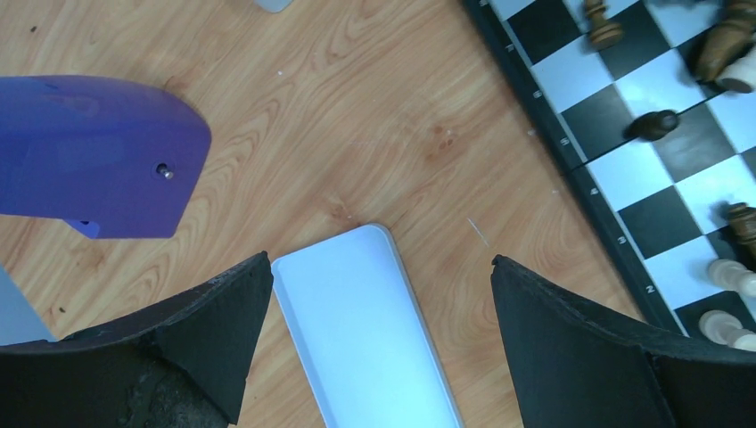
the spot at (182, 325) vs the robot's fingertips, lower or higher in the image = Lower
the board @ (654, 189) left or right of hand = Right
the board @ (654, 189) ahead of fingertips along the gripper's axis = 6.5 centimetres
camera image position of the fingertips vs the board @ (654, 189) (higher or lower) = Lower
